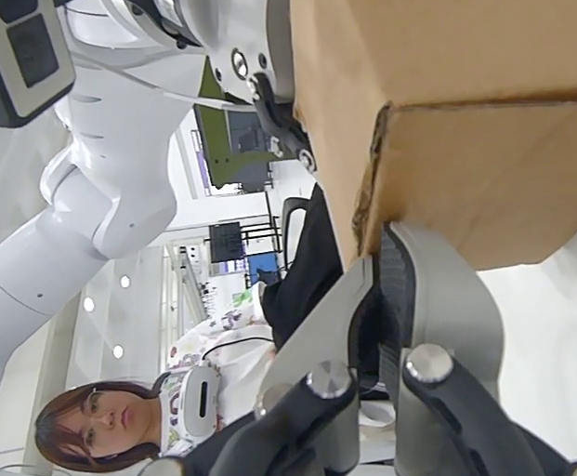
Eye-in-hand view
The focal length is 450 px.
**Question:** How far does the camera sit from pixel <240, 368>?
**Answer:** about 1.009 m

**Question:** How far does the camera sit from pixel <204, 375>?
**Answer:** about 1.007 m

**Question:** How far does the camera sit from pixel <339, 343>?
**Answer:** about 0.096 m

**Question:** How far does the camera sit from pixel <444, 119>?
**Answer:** about 0.081 m

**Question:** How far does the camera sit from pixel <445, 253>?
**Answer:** about 0.095 m

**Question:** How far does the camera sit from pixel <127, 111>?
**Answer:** about 0.355 m

